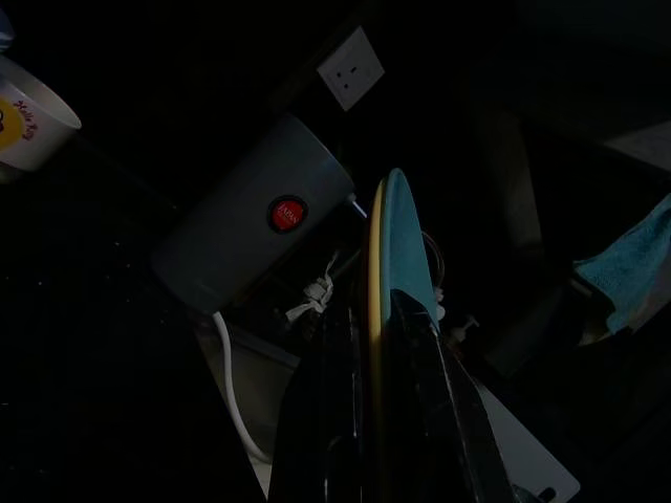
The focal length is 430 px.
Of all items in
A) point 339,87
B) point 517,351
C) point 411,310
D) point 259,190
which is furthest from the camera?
point 517,351

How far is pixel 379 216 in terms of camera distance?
0.12 meters

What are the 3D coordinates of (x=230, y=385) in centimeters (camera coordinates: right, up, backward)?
(-14.6, -17.9, -54.4)

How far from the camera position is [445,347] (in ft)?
0.27

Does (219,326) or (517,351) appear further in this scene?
(517,351)

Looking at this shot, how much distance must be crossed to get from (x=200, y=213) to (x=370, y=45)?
0.33 metres

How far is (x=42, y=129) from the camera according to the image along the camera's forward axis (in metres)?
0.34

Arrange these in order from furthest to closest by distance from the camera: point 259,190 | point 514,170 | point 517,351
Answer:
point 517,351 → point 514,170 → point 259,190

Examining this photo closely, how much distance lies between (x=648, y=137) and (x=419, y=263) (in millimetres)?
432

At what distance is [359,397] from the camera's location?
7.0cm

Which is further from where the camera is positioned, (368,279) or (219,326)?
(219,326)

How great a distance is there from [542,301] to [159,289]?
0.95 metres

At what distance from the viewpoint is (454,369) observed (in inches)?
2.99

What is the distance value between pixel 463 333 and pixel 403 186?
2.617 ft

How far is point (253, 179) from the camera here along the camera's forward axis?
46.2cm

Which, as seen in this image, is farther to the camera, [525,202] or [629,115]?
[525,202]

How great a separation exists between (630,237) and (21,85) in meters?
0.69

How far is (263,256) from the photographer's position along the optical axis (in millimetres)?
490

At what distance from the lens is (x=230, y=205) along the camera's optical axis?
1.516ft

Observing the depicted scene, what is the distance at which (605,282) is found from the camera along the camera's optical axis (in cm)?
58.3

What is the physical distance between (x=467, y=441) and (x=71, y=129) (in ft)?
1.36

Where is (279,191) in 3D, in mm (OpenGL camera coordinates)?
(-69, 61, -463)

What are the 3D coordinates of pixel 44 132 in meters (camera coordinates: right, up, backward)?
(-0.244, 0.093, -0.342)
